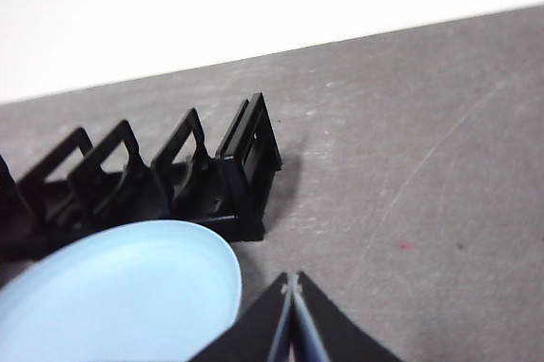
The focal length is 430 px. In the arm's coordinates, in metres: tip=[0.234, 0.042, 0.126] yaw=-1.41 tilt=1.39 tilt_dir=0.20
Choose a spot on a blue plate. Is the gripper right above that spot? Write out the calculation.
Blue plate: at (104, 301)
Where the gripper would land: below the picture
Offset right in the picture ~ -0.168 m
Offset up in the picture ~ 0.145 m
Picture right, in the arm's axes = (cos(yaw), sin(yaw)) = (cos(-1.41), sin(-1.41)) = (0.160, -0.987)
Picture up, in the arm's axes = (-sin(yaw), cos(yaw)) = (0.987, 0.160)
Move = offset right * picture right + offset up * picture up = -0.168 * (0.160, -0.987) + 0.145 * (0.987, 0.160) = (0.116, 0.189) m
Goal = tip + move = (0.234, 0.042) + (0.116, 0.189) = (0.350, 0.231) m
Distance to move = sqrt(0.116**2 + 0.189**2) = 0.222 m
Lined up (within 0.02 m)? 0.222 >= 0.02, so no
